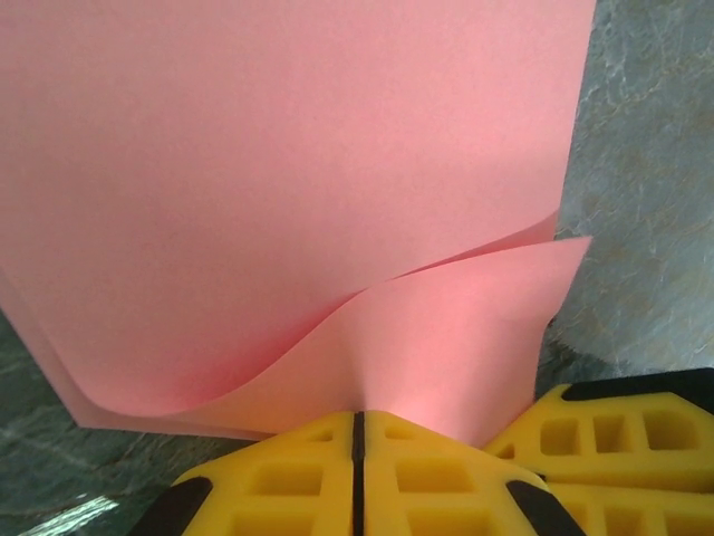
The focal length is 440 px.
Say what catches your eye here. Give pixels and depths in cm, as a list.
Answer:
- paper [280, 168]: 6.3 cm

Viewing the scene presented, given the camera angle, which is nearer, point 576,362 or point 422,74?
point 422,74

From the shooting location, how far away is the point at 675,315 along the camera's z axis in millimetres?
176

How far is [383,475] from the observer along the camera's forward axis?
0.07m

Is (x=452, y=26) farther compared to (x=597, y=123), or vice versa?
(x=597, y=123)

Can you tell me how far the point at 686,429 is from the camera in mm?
101

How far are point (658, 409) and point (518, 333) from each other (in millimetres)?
38

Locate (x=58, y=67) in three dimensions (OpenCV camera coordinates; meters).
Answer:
(-0.031, -0.021, 0.045)

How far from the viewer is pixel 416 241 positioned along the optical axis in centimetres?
8.3

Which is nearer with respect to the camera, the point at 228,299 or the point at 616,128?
the point at 228,299

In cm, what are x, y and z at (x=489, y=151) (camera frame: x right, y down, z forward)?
(2.6, -2.2, 8.3)

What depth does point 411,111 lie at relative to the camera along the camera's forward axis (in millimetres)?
71

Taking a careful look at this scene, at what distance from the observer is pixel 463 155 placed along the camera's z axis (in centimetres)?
8.0

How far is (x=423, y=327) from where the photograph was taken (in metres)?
0.09

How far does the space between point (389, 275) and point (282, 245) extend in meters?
0.02

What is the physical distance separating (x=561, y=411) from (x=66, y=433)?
11.5cm

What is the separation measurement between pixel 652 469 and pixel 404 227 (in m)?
0.08

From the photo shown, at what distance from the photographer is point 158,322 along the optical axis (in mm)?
62
